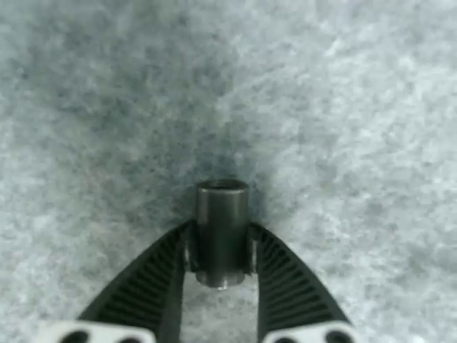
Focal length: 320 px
the dark cylindrical metal sleeve at (x=222, y=207) length estimate: 4 cm.
the dark cylindrical metal sleeve at (x=222, y=207) z-depth: 10 cm.
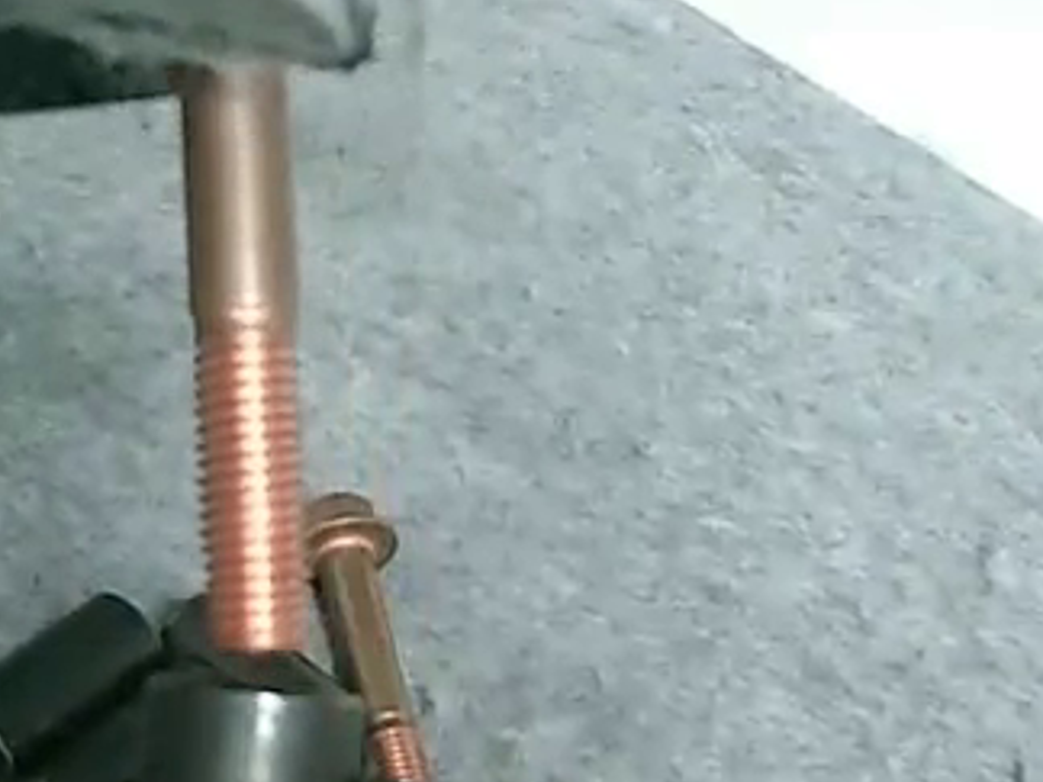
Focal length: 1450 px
the threaded bolt at (x=243, y=391) length estimate: 5 cm.
the threaded bolt at (x=243, y=391) z-depth: 12 cm.
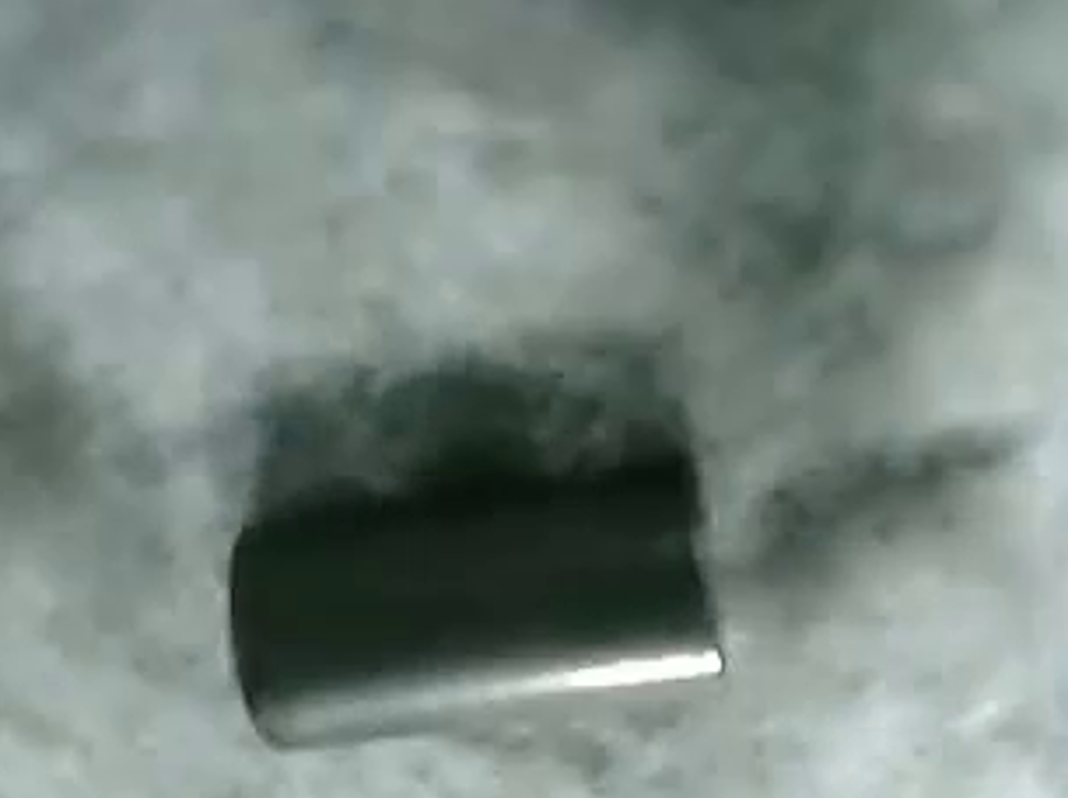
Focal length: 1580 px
the dark metal sleeve at (x=474, y=600) length estimate: 4 cm.
the dark metal sleeve at (x=474, y=600) z-depth: 12 cm.
